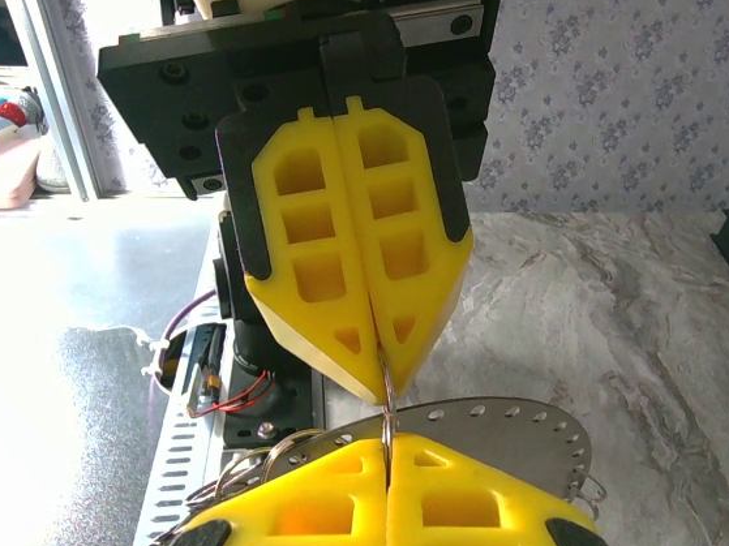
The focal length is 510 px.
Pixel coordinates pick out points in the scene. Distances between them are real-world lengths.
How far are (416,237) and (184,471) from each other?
346mm

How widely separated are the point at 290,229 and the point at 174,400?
37.1 centimetres

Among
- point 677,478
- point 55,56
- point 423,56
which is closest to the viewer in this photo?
point 423,56

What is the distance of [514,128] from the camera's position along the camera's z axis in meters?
0.70

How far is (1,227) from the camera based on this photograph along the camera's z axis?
2.027 feet

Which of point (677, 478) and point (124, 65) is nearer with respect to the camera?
point (124, 65)

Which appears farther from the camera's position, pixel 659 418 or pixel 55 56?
pixel 55 56

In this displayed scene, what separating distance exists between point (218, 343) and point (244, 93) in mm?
399

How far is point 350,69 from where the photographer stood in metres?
0.12

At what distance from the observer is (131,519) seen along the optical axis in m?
0.35

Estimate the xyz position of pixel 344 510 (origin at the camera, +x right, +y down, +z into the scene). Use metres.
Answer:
(-0.003, 0.033, 0.070)

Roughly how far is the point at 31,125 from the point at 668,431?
37.26 inches

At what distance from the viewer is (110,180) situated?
0.69 metres

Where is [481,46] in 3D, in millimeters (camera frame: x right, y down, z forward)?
(34, -66, 145)

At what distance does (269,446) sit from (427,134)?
0.34 meters

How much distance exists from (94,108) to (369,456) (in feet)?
2.23

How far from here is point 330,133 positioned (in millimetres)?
112

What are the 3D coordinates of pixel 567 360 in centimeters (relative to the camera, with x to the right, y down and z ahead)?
(19.9, 8.5, 49.0)

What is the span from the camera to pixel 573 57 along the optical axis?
0.65 meters

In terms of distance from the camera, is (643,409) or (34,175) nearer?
(643,409)

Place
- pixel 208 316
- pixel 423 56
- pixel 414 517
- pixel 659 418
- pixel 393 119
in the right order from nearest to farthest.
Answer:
pixel 414 517, pixel 393 119, pixel 423 56, pixel 659 418, pixel 208 316

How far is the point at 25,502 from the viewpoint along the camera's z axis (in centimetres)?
36.0

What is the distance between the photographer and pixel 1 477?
373mm
